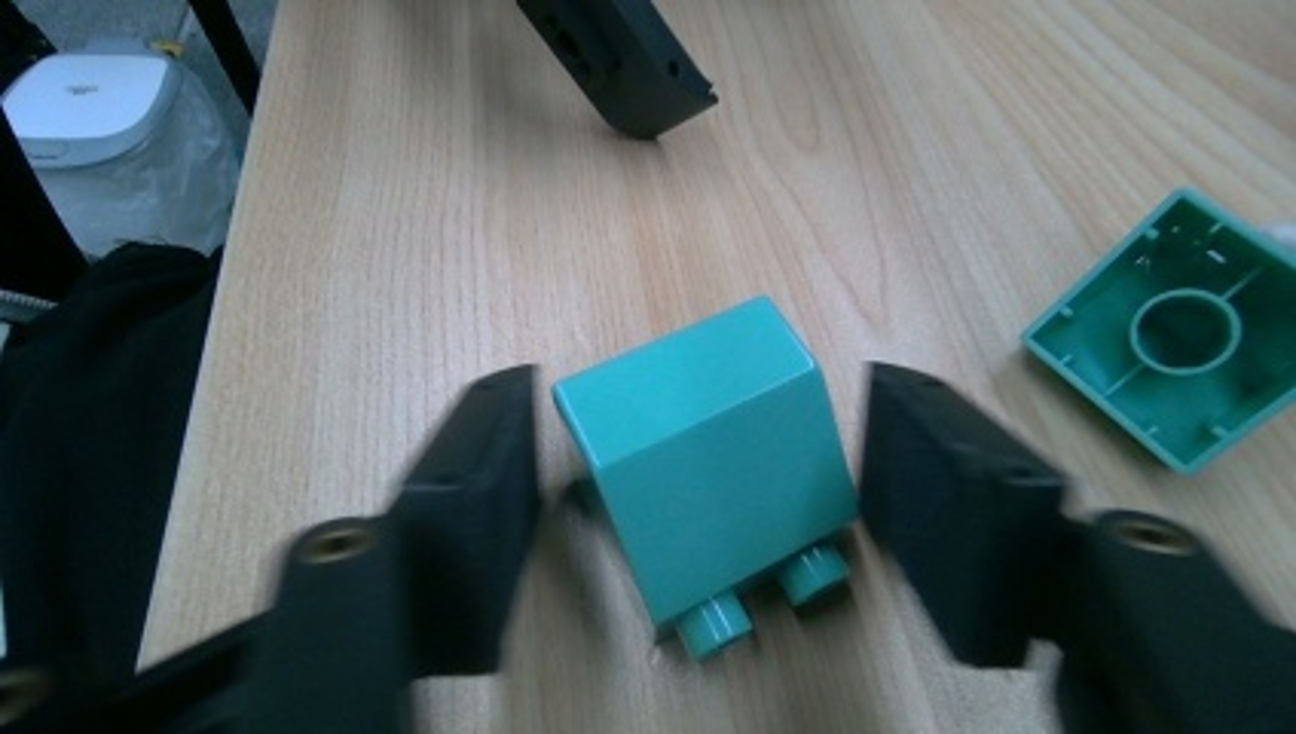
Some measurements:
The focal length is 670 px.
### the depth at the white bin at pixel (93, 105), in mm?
744 mm.

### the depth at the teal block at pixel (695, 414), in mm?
80 mm.

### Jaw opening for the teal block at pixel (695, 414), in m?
0.031 m.

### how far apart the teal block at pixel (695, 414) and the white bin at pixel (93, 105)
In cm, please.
96.3 cm.

